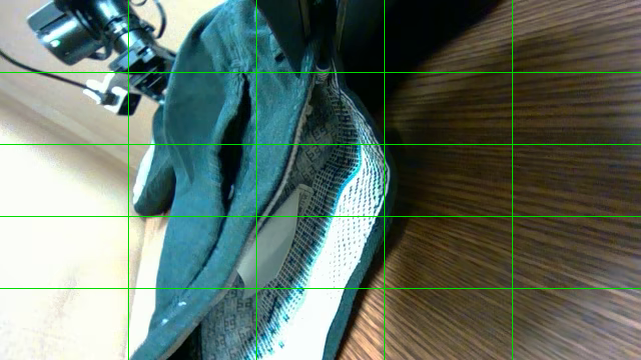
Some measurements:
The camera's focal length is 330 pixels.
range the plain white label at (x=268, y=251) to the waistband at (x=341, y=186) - 4cm
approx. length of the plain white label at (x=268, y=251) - 4cm
